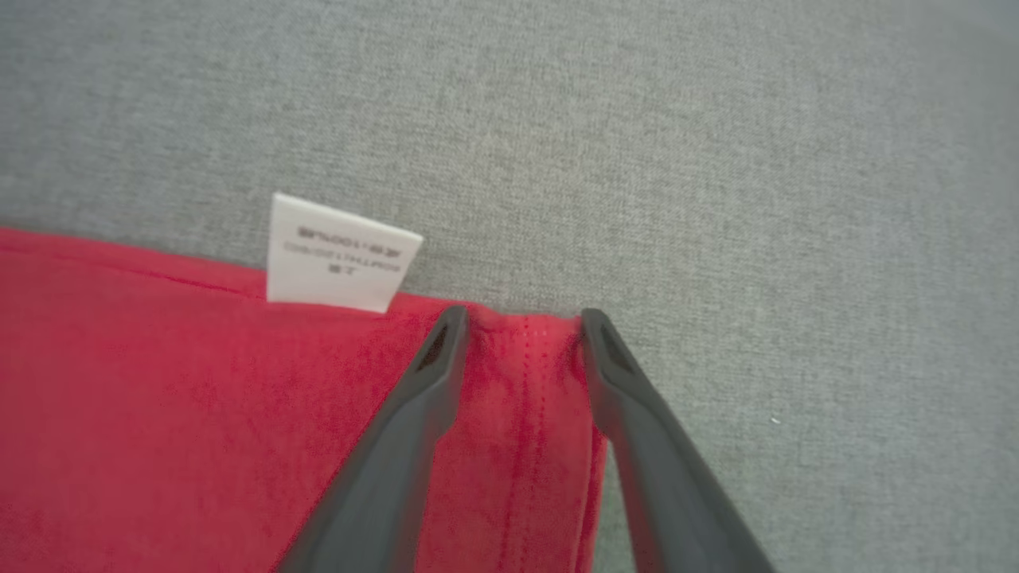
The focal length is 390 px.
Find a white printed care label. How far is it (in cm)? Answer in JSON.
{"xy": [341, 255], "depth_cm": 8.1}
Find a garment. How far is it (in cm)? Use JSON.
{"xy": [193, 395], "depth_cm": 9.7}
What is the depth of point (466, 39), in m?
0.12
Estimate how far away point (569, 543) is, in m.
0.10
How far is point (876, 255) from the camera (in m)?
0.13
